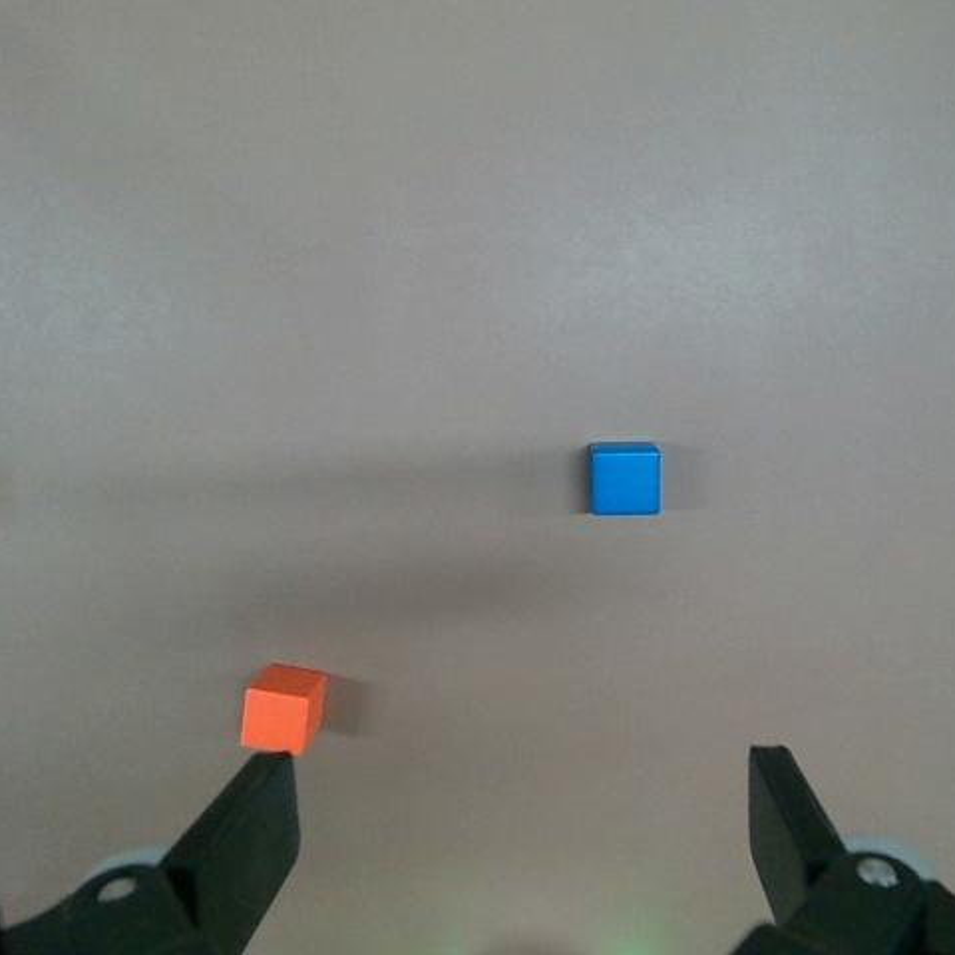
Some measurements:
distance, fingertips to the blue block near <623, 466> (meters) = 0.410
